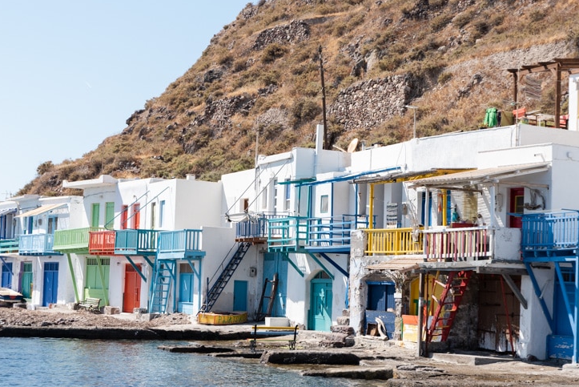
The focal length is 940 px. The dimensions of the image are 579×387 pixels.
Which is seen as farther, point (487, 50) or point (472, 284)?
point (487, 50)

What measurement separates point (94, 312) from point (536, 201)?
27.9 metres

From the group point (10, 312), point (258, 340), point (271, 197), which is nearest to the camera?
point (258, 340)

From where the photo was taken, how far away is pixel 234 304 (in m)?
42.4

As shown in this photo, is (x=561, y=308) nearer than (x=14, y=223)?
Yes

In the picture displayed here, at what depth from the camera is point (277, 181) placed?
41056mm

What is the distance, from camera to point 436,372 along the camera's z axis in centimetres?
2441

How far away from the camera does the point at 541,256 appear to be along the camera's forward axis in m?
26.2

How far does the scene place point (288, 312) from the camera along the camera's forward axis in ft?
128

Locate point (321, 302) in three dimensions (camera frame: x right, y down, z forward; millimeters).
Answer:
(1275, 4336, 37332)

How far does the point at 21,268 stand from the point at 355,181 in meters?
33.9

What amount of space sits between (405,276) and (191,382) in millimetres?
8870

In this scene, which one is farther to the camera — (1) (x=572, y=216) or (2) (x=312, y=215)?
(2) (x=312, y=215)

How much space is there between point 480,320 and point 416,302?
7.70 ft

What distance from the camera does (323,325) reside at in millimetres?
36870

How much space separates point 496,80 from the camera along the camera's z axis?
61.7 m

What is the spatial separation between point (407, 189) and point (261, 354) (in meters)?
8.02

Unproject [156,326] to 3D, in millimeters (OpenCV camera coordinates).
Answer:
(-5693, 5693, 40080)

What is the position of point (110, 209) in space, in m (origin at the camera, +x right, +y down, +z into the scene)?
(-9.84, 0.88, 51.47)

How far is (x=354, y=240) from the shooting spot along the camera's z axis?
110ft

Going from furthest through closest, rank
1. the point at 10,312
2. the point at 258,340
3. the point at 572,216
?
1. the point at 10,312
2. the point at 258,340
3. the point at 572,216

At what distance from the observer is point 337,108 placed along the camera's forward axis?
73.9 m

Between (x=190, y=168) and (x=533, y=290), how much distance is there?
176ft
